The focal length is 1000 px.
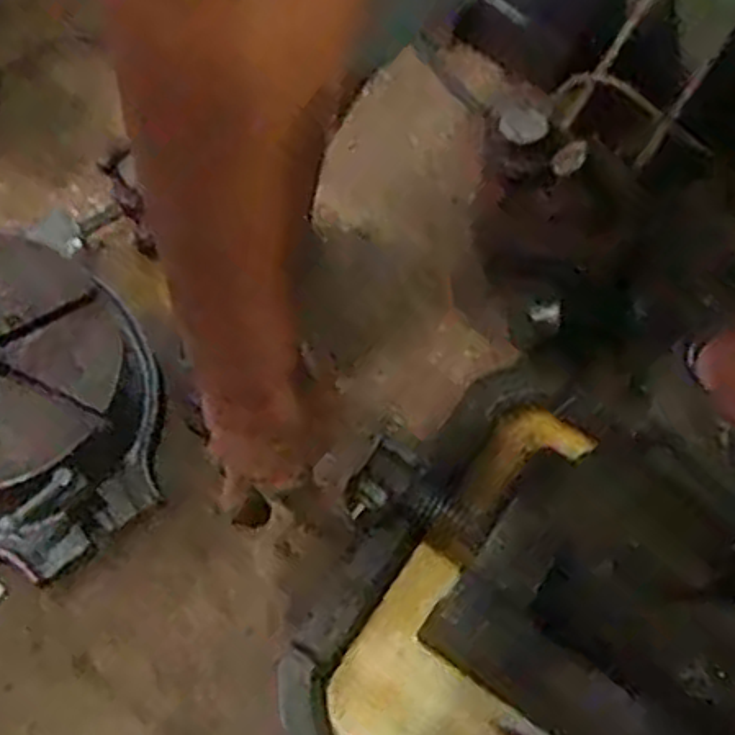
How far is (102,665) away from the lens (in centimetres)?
86.5

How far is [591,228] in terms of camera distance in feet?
3.678

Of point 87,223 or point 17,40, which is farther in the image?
point 17,40

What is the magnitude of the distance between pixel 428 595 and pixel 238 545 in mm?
329

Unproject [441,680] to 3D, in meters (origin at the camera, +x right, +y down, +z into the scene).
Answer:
(0.047, 0.199, 0.630)

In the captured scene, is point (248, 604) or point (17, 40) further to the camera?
point (17, 40)

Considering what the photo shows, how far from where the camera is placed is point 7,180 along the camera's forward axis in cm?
112.5

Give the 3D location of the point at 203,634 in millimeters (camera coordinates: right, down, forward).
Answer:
(-150, 244, 897)

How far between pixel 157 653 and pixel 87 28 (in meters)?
0.742

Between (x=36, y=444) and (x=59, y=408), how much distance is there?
37 mm

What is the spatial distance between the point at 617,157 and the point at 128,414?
0.601 meters

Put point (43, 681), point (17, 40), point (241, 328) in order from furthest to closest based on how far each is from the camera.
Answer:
point (17, 40) > point (43, 681) > point (241, 328)

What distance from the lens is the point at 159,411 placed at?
959 millimetres

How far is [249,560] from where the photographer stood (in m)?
0.931

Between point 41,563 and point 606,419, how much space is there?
57.4 centimetres

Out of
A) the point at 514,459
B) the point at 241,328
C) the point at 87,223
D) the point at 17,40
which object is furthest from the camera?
the point at 17,40

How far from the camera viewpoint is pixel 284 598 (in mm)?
925

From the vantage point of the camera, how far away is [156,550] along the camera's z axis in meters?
0.912

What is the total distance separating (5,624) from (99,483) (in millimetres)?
150

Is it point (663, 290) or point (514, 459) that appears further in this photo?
point (663, 290)

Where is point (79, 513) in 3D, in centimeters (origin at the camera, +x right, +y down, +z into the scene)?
(-26.7, 13.5, 91.2)

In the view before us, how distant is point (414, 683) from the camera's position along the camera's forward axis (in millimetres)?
626

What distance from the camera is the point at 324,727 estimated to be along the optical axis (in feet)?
1.986
